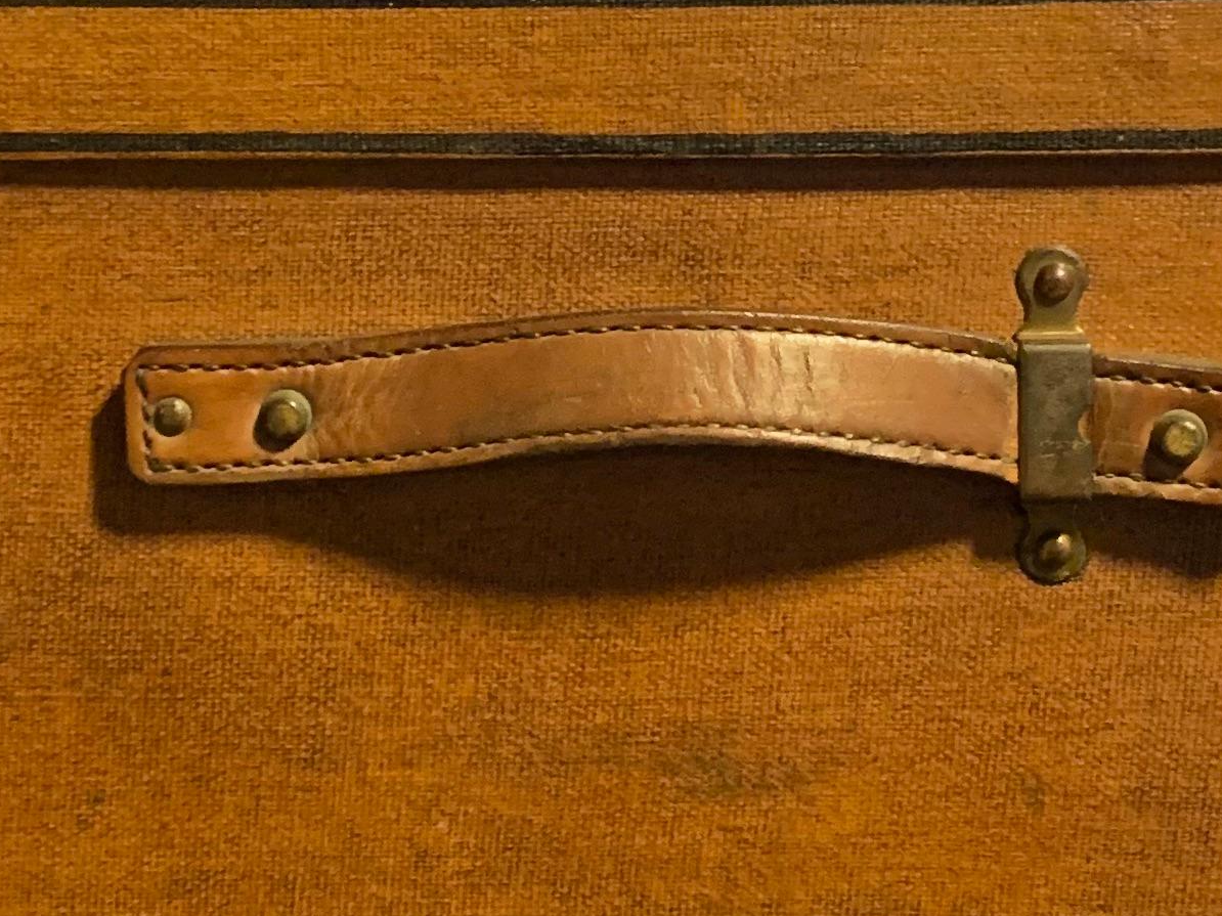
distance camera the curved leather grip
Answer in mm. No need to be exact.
658 millimetres
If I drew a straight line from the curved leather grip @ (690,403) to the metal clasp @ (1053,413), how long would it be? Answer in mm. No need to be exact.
73 millimetres
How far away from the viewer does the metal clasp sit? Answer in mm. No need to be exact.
664 millimetres
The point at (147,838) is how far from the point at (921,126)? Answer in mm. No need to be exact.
217 millimetres
